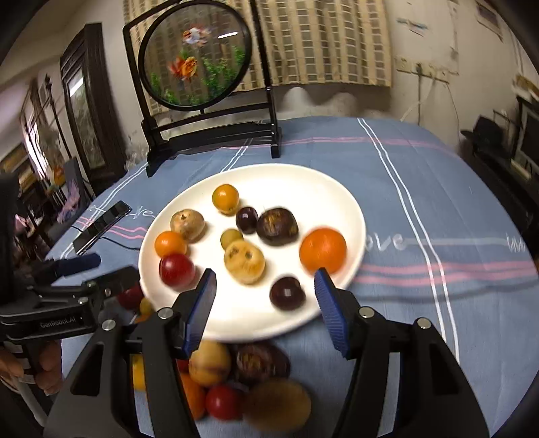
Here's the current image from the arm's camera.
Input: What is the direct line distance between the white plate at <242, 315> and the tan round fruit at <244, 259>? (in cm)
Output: Close to 5.1 cm.
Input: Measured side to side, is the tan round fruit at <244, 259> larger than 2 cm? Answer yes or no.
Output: Yes
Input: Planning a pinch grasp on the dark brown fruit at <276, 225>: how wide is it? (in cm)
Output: 4.2 cm wide.
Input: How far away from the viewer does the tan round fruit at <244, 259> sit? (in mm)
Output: It's roughly 179 mm from the lens.
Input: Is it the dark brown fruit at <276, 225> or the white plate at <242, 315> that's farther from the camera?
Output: Farther: the dark brown fruit
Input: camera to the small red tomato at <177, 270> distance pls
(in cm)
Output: That's 17.6 cm.
